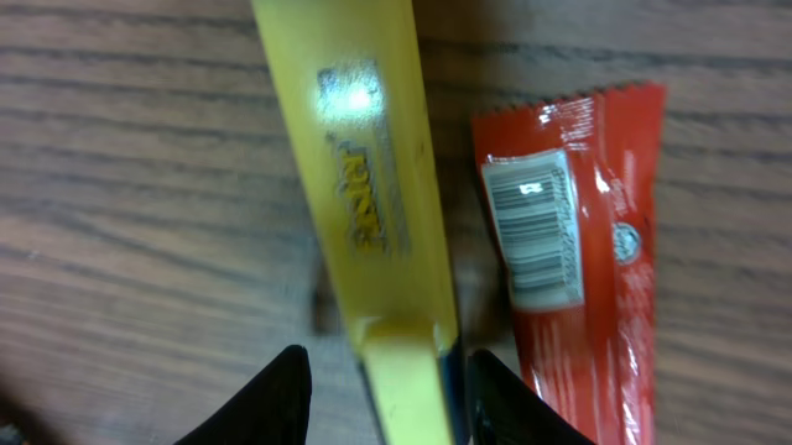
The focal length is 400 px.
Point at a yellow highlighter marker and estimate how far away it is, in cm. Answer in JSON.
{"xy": [339, 42], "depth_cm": 6.0}
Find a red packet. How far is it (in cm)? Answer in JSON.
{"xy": [567, 150], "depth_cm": 7.6}
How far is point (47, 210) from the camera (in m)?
0.095
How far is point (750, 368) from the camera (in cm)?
9.7
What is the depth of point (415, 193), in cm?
6.8
